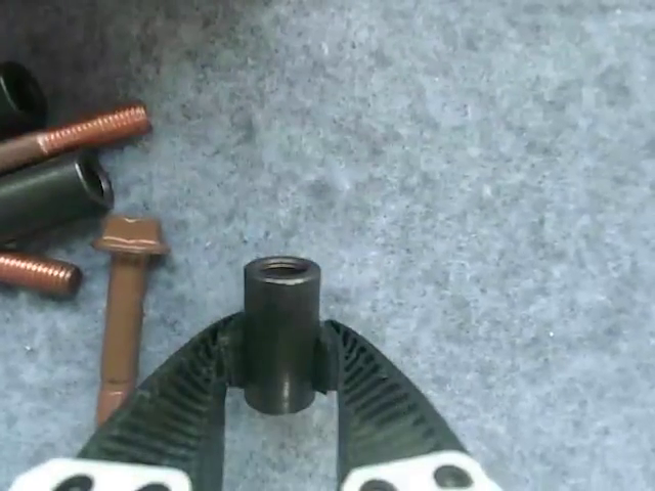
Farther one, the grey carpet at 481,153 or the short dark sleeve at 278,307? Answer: grey carpet
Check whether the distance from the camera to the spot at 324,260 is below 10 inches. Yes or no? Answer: Yes.
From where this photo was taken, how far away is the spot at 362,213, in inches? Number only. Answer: 5.4
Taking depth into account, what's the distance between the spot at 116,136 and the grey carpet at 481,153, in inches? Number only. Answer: 4.2
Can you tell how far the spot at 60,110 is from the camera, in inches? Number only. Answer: 5.5
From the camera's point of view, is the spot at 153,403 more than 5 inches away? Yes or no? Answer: No.
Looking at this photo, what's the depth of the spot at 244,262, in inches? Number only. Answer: 5.4
